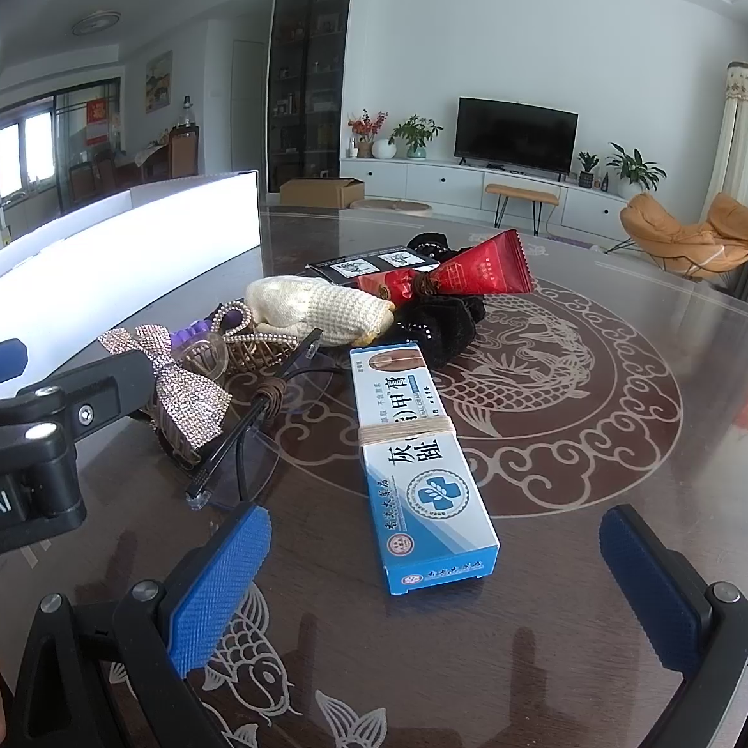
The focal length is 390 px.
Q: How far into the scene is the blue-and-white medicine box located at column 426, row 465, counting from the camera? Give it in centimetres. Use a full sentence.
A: In this image, the depth of the blue-and-white medicine box located at column 426, row 465 is roughly 15.9 centimetres.
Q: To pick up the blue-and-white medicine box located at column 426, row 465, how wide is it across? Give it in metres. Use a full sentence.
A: The estimated width of the blue-and-white medicine box located at column 426, row 465 is 0.041 metres.
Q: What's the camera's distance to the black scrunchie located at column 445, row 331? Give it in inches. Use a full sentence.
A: The range from the camera to the black scrunchie located at column 445, row 331 is 9.6 inches.
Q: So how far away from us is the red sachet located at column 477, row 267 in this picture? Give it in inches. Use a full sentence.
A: The camera sees the red sachet located at column 477, row 267 at a depth of 10.0 inches.
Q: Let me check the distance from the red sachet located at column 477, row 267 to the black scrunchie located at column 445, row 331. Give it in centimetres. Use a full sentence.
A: The real-world distance between the red sachet located at column 477, row 267 and the black scrunchie located at column 445, row 331 is approximately 5.2 centimetres.
